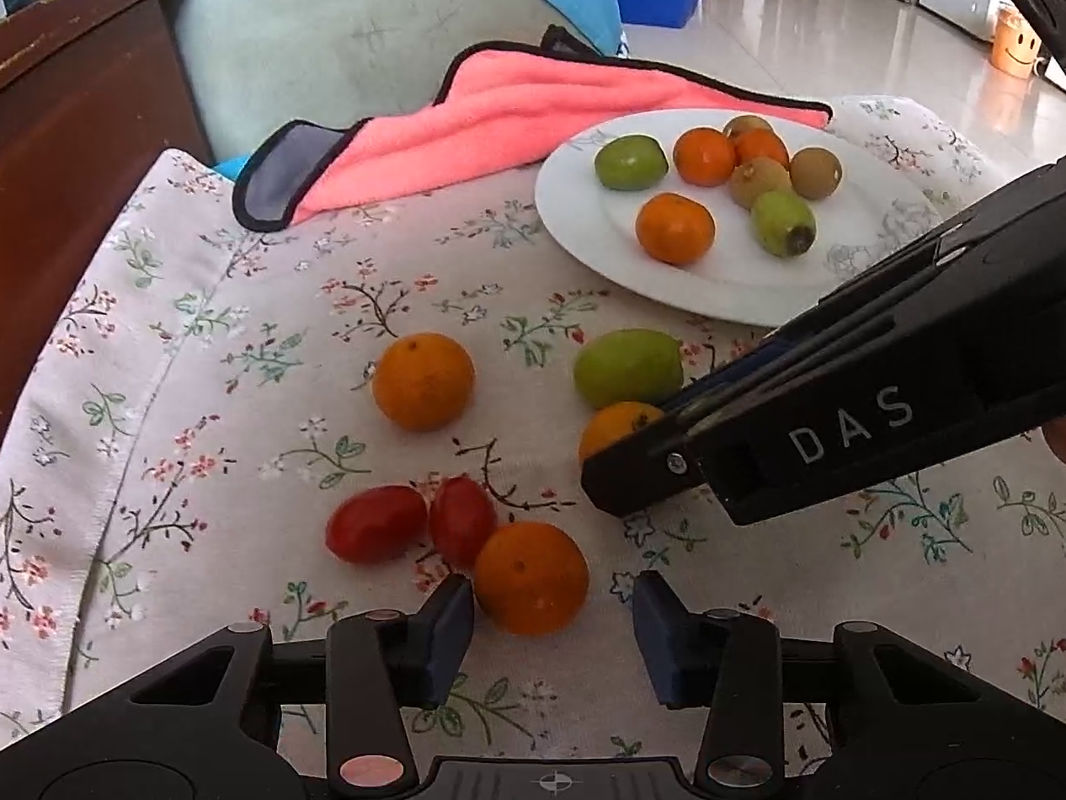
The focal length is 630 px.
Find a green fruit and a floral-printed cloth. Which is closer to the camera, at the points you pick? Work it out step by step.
Green fruit: at (629, 365), depth ≈ 19.5 cm
Floral-printed cloth: at (189, 434), depth ≈ 21.6 cm
Compare the depths: 19.5 < 21.6
Closer: green fruit
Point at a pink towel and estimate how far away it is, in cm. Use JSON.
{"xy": [507, 110], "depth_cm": 32.2}
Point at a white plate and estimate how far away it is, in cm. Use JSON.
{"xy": [876, 210], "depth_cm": 28.0}
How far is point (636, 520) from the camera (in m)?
0.19
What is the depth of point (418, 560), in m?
0.18
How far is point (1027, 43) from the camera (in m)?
1.43
